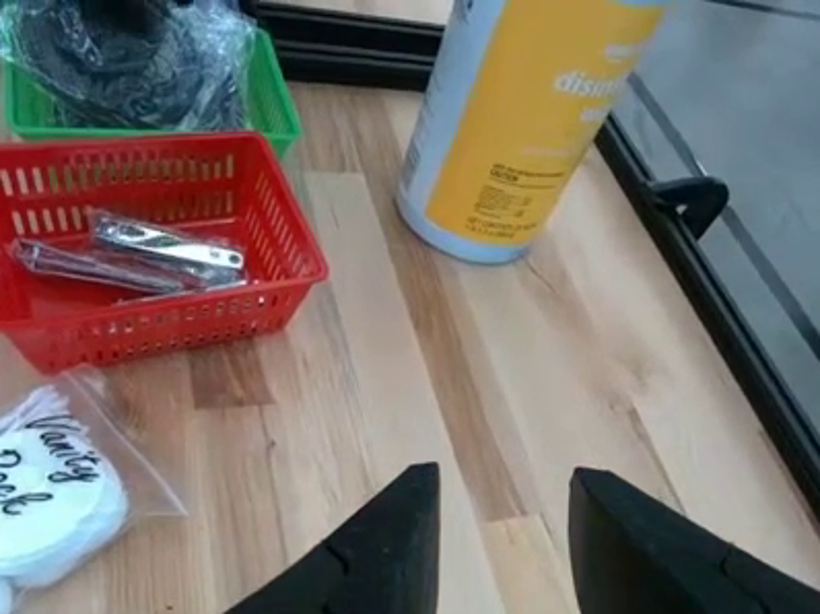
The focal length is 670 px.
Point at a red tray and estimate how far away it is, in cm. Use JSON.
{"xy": [200, 184], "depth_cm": 38.7}
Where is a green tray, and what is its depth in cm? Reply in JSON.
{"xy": [25, 101], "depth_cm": 36.1}
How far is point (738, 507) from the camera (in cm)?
40.4
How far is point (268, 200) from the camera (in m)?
0.380
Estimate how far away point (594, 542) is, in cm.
9.1
